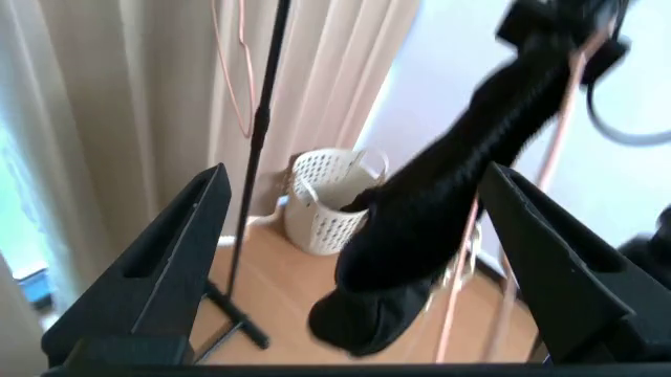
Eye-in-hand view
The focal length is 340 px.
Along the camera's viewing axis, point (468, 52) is 53 inches out.
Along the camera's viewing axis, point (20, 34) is 19 inches out.
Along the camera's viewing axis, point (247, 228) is 59 inches out.
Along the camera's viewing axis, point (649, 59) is 42 inches out.
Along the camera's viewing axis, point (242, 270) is 53 inches out.
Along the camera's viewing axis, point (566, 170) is 51 inches out.
